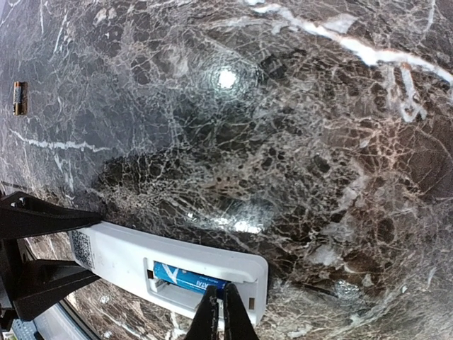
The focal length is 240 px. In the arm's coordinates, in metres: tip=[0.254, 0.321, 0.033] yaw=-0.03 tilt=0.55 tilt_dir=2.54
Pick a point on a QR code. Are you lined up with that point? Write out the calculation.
QR code: pixel (81, 240)
Where the gripper would land: (241, 268)
Gap right in the picture ≈ -0.111 m
Gap up in the picture ≈ -0.005 m (measured parallel to the ground, though from here the point appears above the landing spot)
Picture right, in the arm's axes = (cos(yaw), sin(yaw)) = (cos(-0.03), sin(-0.03)) = (1.000, -0.030)
Picture up, in the arm's axes = (-sin(yaw), cos(yaw)) = (0.030, 1.000)
Move = gap right × picture right + gap up × picture up = -0.111 × (1.000, -0.030) + (-0.005) × (0.030, 1.000) = (-0.111, -0.002) m
New position = tip + move = (0.254, 0.321) + (-0.111, -0.002) = (0.143, 0.319) m
Length of the move = √((-0.111)² + (-0.002)²) = 0.111 m
Lined up (within 0.02 m)? 0.111 ≥ 0.02, so no
